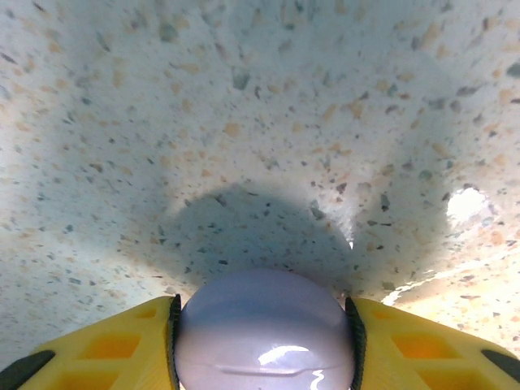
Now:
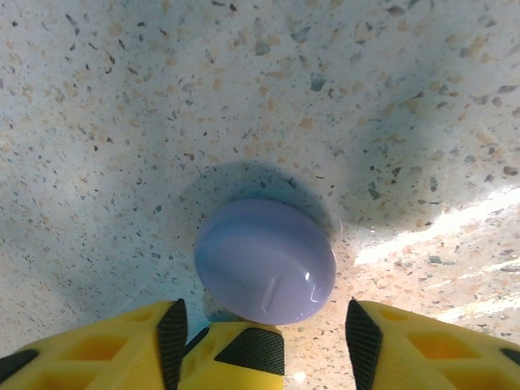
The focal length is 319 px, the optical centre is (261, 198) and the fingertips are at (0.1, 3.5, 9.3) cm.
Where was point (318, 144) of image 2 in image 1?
[248, 154]
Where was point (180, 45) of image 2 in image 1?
[64, 26]
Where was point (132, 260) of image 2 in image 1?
[48, 286]
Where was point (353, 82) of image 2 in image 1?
[283, 79]
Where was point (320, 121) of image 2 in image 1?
[248, 127]
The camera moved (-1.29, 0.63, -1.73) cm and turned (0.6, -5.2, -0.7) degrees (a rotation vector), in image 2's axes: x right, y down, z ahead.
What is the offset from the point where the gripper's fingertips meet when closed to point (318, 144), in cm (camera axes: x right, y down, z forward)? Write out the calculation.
Match in image 1: (248, 154)
Lens distortion: small
Without the rotation = (248, 154) rotated by (-0.6, 5.2, 0.7) degrees = (277, 157)
Shift in x = 277 - 318 = -41 px
Pixels from centre = 277 - 261 = 16 px
Depth = (focal length · move right - pixels from centre · move ahead) / shift = (319 · (-1.29) - 16 · (-1.73)) / (-41) = (-411.51 - (-27.68)) / (-41) = -383.83 / (-41) = 9.4 cm
Right of the camera = (x - centre x) · depth / focal length = (318 - 261) · 9.4 / 319 = 1.7 cm
Down from the camera = (y - centre y) · depth / focal length = (144 - 198) · 9.4 / 319 = -1.6 cm
Offset = (right, down, depth) - fingertips = (1.7, -1.6, 9.4) - (0.1, 3.5, 9.3) = (1.6, -5.1, 0.1) cm
Between the fingers? no
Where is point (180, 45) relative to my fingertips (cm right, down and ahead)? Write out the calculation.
Match in image 1: (64, 26)
Lens distortion: small
Without the rotation = (64, 26) rotated by (-0.6, 5.2, 0.7) degrees = (105, 36)
Shift in x = 105 - 180 = -75 px
Pixels from centre = 105 - 261 = -156 px
Depth = (focal length · move right - pixels from centre · move ahead) / shift = (319 · (-1.29) - (-156) · (-1.73)) / (-75) = (-411.51 - 269.88) / (-75) = -681.39 / (-75) = 9.1 cm
Right of the camera = (x - centre x) · depth / focal length = (180 - 261) · 9.1 / 319 = -2.3 cm
Down from the camera = (y - centre y) · depth / focal length = (45 - 198) · 9.1 / 319 = -4.4 cm
Offset = (right, down, depth) - fingertips = (-2.3, -4.4, 9.1) - (0.1, 3.5, 9.3) = (-2.4, -7.9, -0.2) cm
Between the fingers? no
